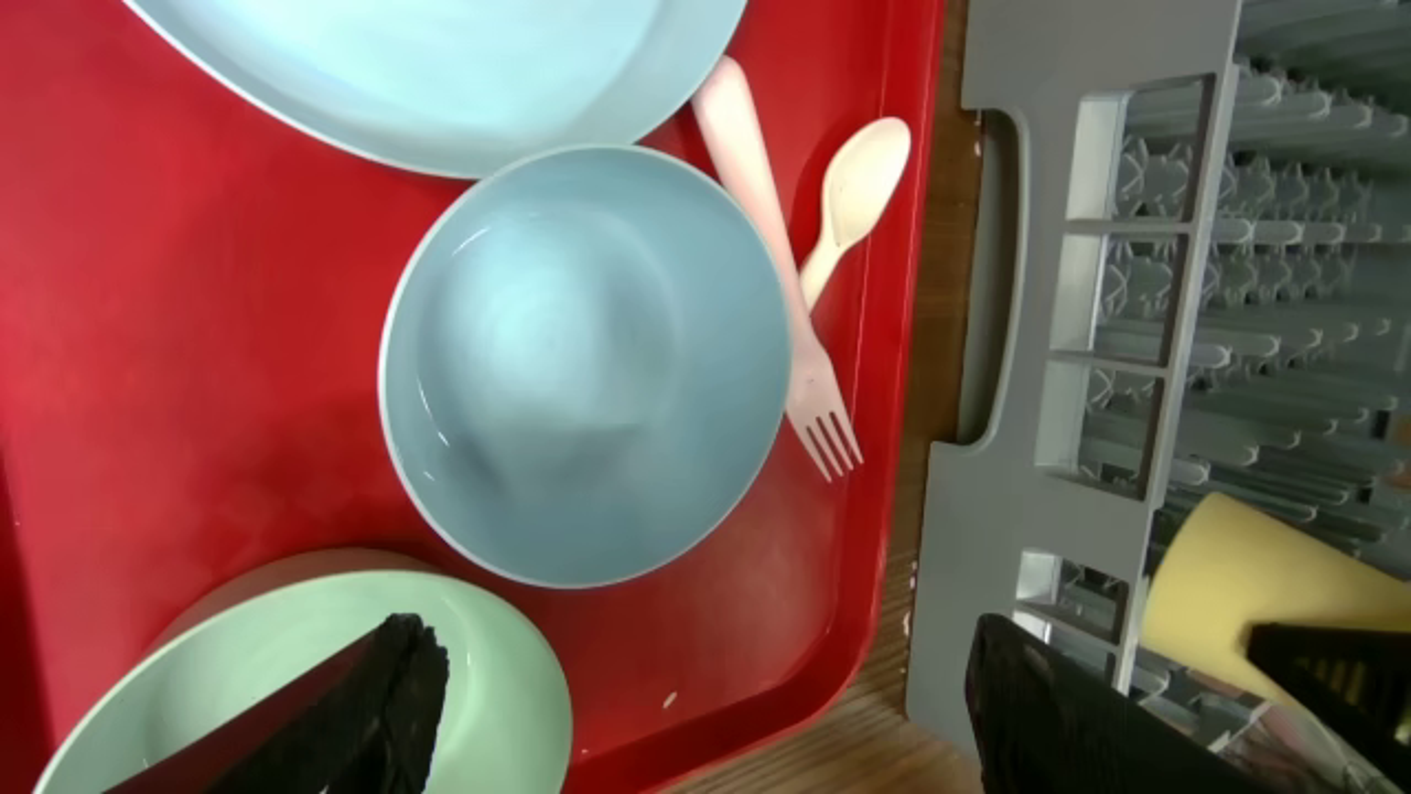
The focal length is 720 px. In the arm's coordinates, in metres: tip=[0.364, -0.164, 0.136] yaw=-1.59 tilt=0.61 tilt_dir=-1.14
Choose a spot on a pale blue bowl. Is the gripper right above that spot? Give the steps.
Pale blue bowl: pixel (587, 362)
Going straight down, the gripper lands at: (447, 427)
Error right in the image ≈ 0.046 m
Error up in the image ≈ 0.017 m
Image right, in the arm's axes = (cos(yaw), sin(yaw)) = (cos(-1.59), sin(-1.59)) = (-0.019, -1.000)
Image up, in the arm's axes = (-sin(yaw), cos(yaw)) = (1.000, -0.019)
Move = error right · image right + error up · image up = 0.046 · (-0.019, -1.000) + 0.017 · (1.000, -0.019) = (0.016, -0.046) m
Goal = tip + move = (0.364, -0.164) + (0.016, -0.046) = (0.380, -0.210) m
Distance to move = √(0.016² + (-0.046)²) = 0.049 m
Lined up (within 0.02 m)? 0.049 ≥ 0.02, so no
